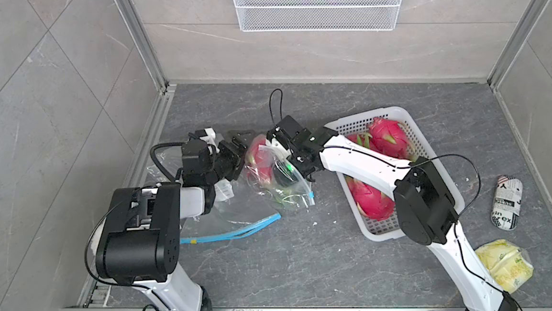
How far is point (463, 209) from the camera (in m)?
0.83
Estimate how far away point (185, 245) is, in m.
0.87
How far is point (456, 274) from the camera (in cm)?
62.5
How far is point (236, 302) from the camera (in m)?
0.79
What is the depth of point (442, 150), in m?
1.05
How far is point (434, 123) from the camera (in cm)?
111.3
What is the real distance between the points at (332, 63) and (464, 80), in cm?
48.9
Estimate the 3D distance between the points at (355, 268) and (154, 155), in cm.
53.7
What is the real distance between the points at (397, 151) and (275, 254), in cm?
40.9
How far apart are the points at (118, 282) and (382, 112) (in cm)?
74.8
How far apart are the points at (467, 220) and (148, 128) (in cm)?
101.8
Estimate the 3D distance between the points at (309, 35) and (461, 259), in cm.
76.4
